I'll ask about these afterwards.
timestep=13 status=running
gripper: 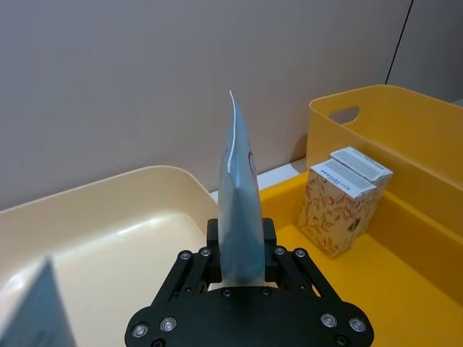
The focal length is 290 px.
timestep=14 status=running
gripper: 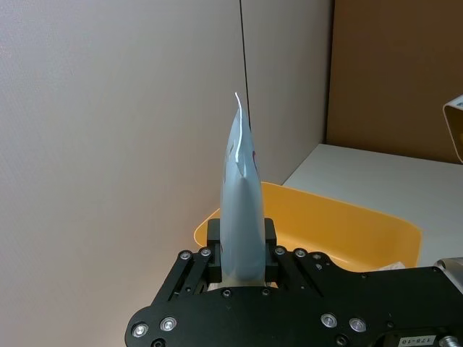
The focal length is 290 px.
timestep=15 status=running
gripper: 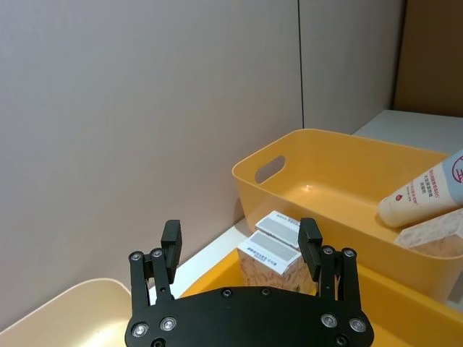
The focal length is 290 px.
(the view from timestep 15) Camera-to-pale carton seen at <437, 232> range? 12.4 in
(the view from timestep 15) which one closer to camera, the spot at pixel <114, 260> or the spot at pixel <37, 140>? the spot at pixel <37, 140>
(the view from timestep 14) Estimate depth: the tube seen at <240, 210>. 5.2 in
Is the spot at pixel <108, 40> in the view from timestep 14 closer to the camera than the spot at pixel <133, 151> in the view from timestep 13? yes
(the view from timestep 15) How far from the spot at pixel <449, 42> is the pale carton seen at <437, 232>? 25.2 in
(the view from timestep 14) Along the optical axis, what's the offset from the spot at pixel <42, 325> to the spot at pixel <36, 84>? -2.0 in
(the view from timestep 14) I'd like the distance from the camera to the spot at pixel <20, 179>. 10.0 in
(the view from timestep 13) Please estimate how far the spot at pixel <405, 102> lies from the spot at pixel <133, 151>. 17.6 in
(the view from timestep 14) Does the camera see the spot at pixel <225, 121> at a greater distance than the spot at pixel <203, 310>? yes
